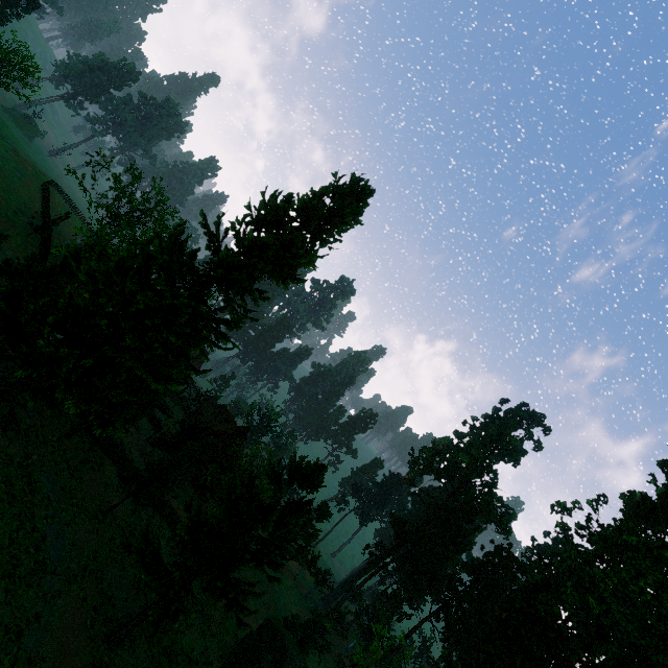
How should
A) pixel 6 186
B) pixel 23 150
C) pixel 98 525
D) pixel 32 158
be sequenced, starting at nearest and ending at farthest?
pixel 98 525 < pixel 6 186 < pixel 23 150 < pixel 32 158

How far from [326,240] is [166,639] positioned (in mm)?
26703

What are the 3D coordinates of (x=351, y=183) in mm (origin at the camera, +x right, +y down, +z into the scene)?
(889, -7789, 17250)

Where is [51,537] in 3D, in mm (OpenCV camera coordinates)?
(-15546, 11178, 18391)

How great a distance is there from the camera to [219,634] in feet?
87.3

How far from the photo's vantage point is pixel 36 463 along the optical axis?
66.4 feet

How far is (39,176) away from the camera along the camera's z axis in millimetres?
58656

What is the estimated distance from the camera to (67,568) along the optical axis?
1809 centimetres

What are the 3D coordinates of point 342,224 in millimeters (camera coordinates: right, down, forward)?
(458, -5628, 17234)

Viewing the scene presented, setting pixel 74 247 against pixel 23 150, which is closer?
pixel 74 247

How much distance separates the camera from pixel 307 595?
52031 mm

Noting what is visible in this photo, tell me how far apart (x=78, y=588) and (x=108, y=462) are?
10.5 meters

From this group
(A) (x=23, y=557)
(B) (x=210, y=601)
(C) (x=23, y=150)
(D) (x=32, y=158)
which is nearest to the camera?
(A) (x=23, y=557)

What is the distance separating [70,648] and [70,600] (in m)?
2.12

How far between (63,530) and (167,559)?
10.4m

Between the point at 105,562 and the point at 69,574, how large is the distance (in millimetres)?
2735

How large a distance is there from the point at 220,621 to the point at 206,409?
33.2 meters

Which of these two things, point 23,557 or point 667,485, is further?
point 667,485

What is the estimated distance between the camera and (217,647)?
25.4 meters

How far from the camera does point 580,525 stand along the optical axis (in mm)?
31625

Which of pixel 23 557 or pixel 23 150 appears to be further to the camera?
pixel 23 150

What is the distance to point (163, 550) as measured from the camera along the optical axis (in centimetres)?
2698

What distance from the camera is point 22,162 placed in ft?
184
